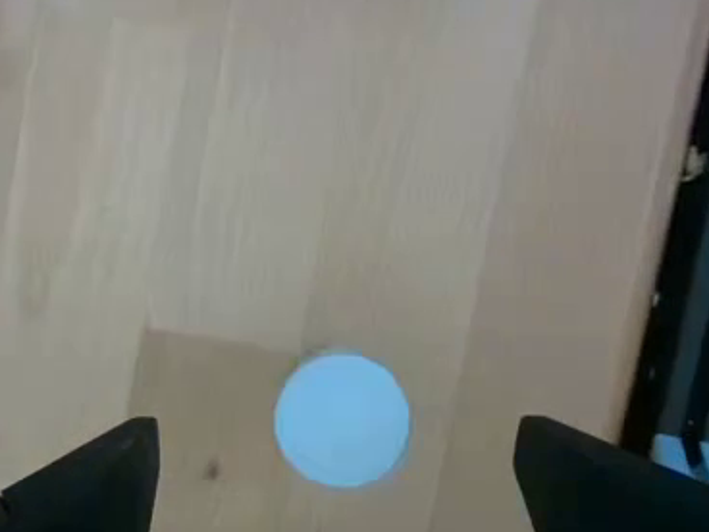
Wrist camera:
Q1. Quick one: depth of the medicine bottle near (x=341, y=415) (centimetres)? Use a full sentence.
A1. The z-distance from the camera to the medicine bottle near (x=341, y=415) is 12.1cm.

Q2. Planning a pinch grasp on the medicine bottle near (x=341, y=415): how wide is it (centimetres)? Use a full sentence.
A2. Measured across, the medicine bottle near (x=341, y=415) comes to 2.6cm.

